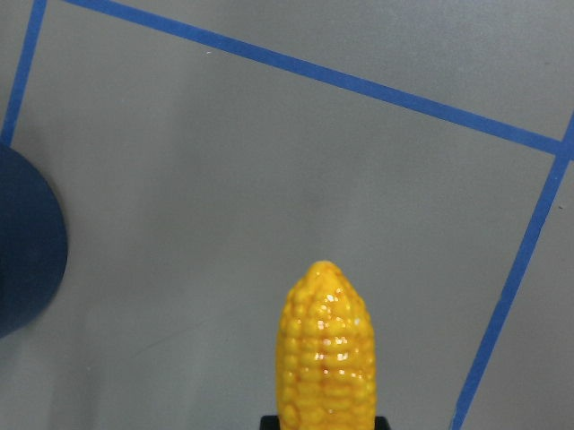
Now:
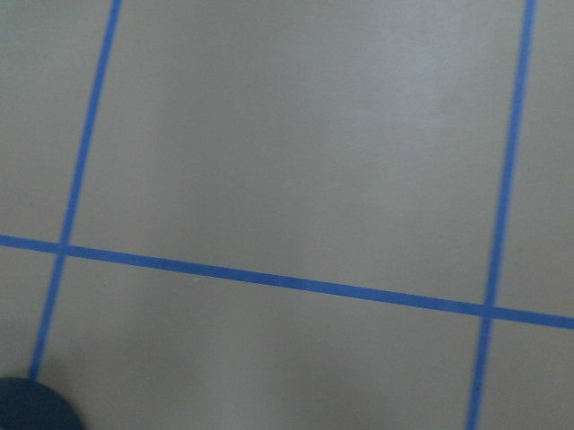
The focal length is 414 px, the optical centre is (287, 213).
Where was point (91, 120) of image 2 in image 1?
out of view
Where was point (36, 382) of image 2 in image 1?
[9, 148]
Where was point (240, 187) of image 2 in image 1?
out of view
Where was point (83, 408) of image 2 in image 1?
[62, 186]
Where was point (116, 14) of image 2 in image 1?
out of view
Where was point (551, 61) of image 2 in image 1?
out of view
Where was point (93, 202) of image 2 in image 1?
out of view
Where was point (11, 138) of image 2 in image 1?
out of view
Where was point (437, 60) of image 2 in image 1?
out of view
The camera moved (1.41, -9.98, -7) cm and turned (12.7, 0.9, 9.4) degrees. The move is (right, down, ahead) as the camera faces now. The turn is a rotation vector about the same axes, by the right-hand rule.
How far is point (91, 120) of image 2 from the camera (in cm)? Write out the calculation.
Match in image 1: out of view, so can't triangulate
Depth ≈ 40.0 cm
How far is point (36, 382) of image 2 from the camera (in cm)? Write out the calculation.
Match in image 1: (9, 148)
Lens distortion: small
Without the rotation = (9, 148) rotated by (-12.7, -0.9, -9.4) degrees = (-1, 287)
Disparity in y = 287 - 382 = -95 px
Pixels from centre = 287 - 213 = 74 px
Depth = (focal length × move down - pixels from centre × move ahead) / disparity = (414 × (-9.98) - 74 × (-7)) / (-95) = (-4131.72 - (-518)) / (-95) = -3613.72 / (-95) = 38.0 cm
